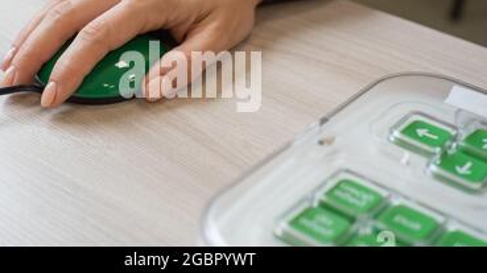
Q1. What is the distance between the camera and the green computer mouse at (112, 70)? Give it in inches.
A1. Maybe 29.5 in.

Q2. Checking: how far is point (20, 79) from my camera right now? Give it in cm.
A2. About 74.5 cm from the camera.

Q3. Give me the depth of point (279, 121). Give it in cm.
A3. Estimated at 72.2 cm.

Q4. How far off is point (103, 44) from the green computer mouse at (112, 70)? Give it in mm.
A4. Estimated: 19 mm.

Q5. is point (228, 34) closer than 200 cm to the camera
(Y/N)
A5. Y

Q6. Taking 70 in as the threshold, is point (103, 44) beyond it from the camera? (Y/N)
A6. N

